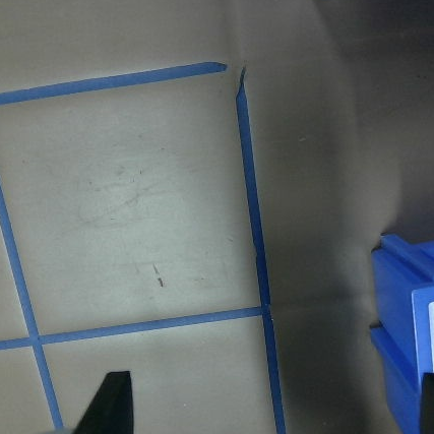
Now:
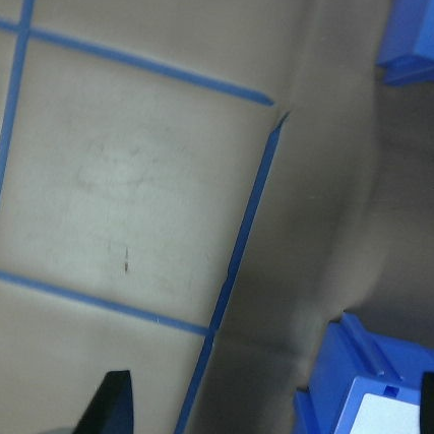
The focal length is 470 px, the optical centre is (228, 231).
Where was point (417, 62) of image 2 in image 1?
out of view
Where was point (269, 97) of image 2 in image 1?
[220, 62]
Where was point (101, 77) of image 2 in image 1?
[59, 118]
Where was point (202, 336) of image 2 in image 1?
[259, 316]
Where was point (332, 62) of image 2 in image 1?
[264, 2]
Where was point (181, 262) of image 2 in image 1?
[208, 255]
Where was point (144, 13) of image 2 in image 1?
[71, 40]
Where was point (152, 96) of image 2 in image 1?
[113, 112]
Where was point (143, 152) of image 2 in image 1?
[128, 169]
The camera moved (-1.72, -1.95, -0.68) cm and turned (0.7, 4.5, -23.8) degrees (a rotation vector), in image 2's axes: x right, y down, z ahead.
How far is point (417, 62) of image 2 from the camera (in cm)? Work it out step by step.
In image 1: out of view, so can't triangulate
Depth ≈ 35.2 cm
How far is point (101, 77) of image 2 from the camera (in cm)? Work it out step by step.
In image 1: (59, 118)
Lens distortion: small
Without the rotation = (59, 118) rotated by (-0.7, -4.5, 23.8) degrees = (79, 53)
Disparity in y = 53 - 77 = -24 px
Pixels from centre = 53 - 231 = -178 px
Depth = (focal length · move down - pixels from centre · move ahead) / disparity = (470 · (-1.95) - (-178) · (-0.68)) / (-24) = (-916.5 - 121.04) / (-24) = -1037.54 / (-24) = 43.2 cm
